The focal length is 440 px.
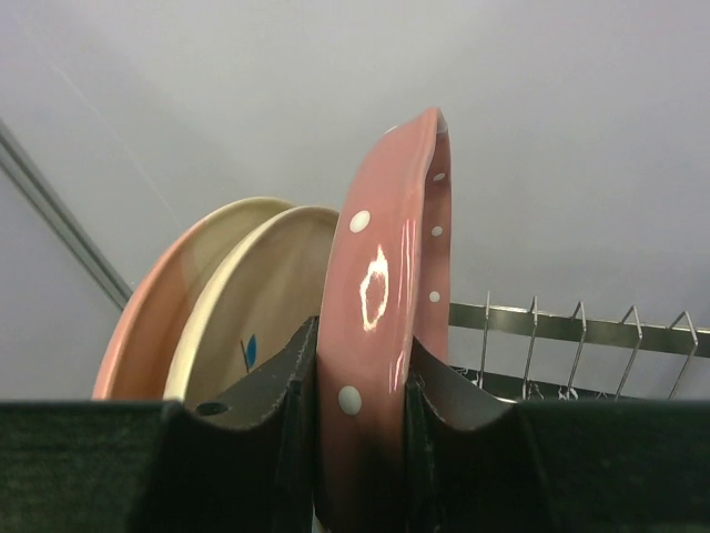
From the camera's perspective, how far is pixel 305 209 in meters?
0.20

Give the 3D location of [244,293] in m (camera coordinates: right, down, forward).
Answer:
(-0.044, 0.009, 0.167)

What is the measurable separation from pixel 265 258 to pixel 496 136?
29.7 centimetres

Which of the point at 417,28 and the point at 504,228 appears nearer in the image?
the point at 417,28

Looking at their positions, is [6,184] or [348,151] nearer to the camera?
[348,151]

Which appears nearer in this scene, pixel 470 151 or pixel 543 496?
pixel 543 496

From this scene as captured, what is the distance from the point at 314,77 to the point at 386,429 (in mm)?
380

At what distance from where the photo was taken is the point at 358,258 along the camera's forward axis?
114mm

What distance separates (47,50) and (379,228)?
549mm

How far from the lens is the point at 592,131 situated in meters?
0.37

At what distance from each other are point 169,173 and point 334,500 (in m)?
0.55

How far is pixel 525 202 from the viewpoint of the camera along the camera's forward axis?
43.7 centimetres

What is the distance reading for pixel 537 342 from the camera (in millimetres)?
598

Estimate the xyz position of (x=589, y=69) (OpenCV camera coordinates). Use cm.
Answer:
(17.9, -15.7, 33.4)

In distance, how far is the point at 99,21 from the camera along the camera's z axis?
42.6cm

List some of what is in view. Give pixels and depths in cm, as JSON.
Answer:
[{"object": "dotted pink plate", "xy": [388, 279], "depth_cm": 10.7}, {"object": "cream plate", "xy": [261, 289], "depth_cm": 17.8}]

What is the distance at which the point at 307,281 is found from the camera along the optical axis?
212 mm

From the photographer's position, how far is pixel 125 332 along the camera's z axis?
0.14 m
